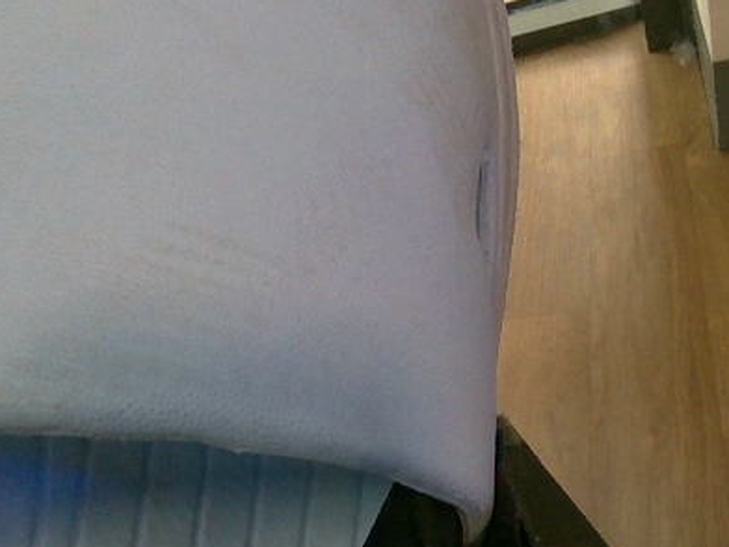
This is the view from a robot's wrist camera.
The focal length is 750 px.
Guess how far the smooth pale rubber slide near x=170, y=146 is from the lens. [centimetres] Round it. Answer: I'd estimate 8 centimetres.
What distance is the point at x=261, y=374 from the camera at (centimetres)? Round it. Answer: Its depth is about 7 centimetres.
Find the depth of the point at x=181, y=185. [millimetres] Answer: Somewhere near 79 millimetres.
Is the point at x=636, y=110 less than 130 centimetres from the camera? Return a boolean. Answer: true
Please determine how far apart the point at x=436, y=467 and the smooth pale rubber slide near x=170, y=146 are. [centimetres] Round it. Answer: About 4 centimetres.
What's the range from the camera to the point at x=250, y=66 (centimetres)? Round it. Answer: Maybe 9 centimetres.
